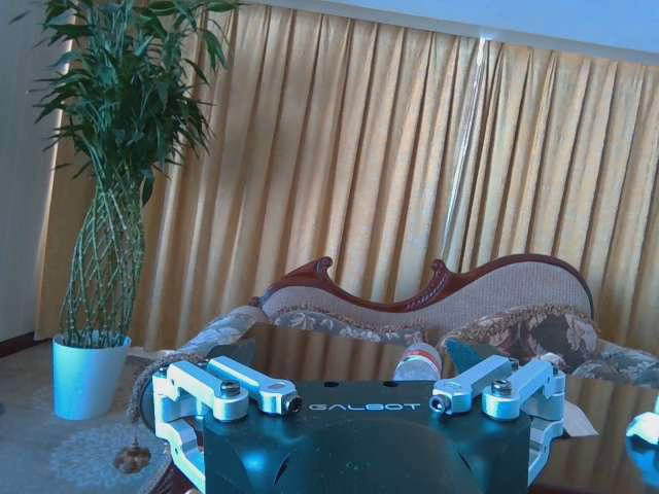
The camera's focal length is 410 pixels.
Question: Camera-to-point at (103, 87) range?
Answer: About 1.7 metres.

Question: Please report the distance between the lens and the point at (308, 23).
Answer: About 2.5 metres.

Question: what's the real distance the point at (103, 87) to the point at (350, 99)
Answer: About 1.4 metres.

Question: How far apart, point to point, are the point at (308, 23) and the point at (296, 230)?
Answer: About 1.3 metres.

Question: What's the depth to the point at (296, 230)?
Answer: About 2.6 metres.

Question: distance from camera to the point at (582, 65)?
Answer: About 2.5 metres.

